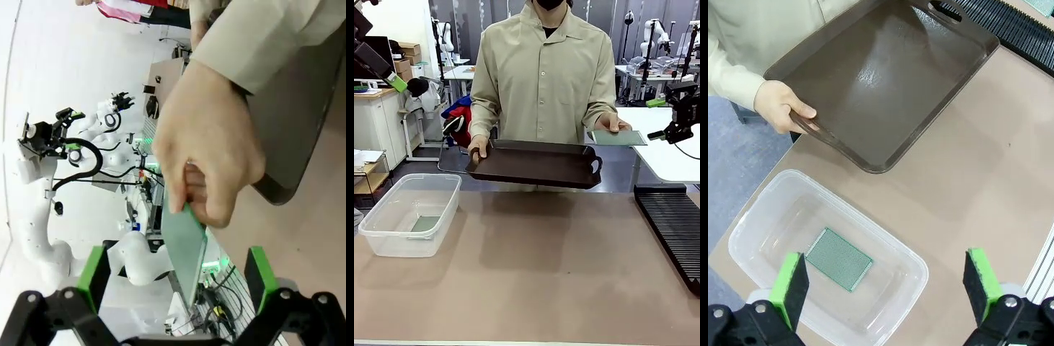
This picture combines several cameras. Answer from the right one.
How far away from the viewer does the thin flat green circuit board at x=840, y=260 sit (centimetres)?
Approximately 56.7 cm.

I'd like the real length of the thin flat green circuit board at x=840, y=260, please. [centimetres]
I'd put the thin flat green circuit board at x=840, y=260 at 11.7 cm.

